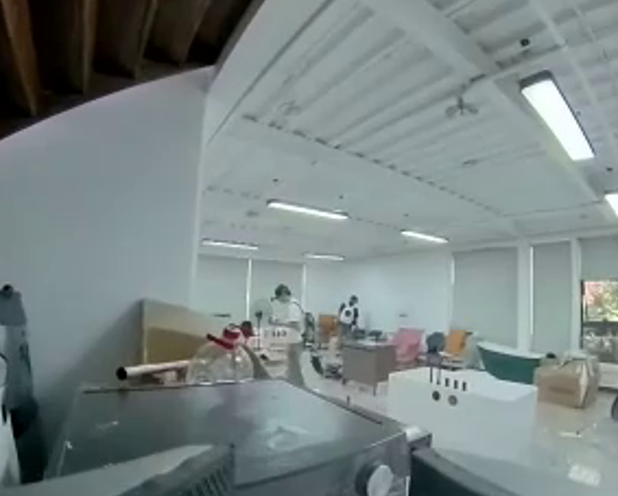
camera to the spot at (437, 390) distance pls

290.1 cm

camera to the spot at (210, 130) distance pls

236.6 cm

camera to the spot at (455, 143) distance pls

282.5 cm

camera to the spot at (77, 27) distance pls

100.0 cm

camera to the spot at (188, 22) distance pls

138.4 cm

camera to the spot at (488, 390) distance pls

267.4 cm

